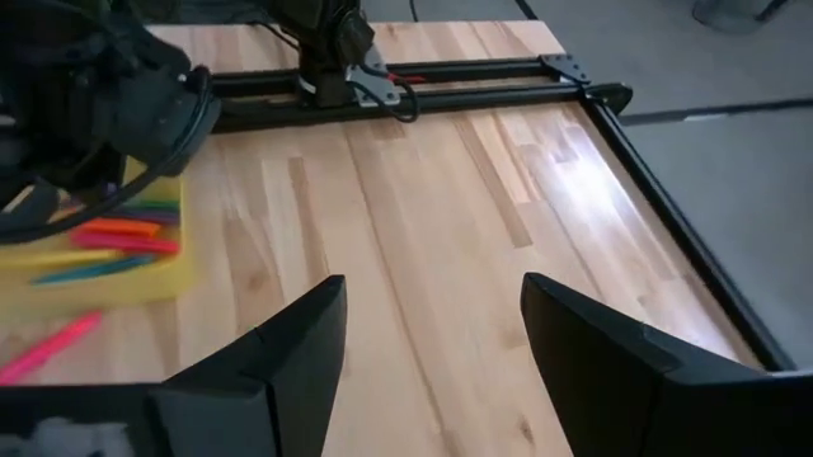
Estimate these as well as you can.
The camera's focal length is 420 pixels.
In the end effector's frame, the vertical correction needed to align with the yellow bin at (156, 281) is 0.096 metres down.
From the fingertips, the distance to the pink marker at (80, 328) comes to 0.343 metres.
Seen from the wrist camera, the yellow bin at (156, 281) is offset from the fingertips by 0.201 metres left.
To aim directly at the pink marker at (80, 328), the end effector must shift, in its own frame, down.
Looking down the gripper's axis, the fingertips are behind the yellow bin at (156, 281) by 0.186 metres.
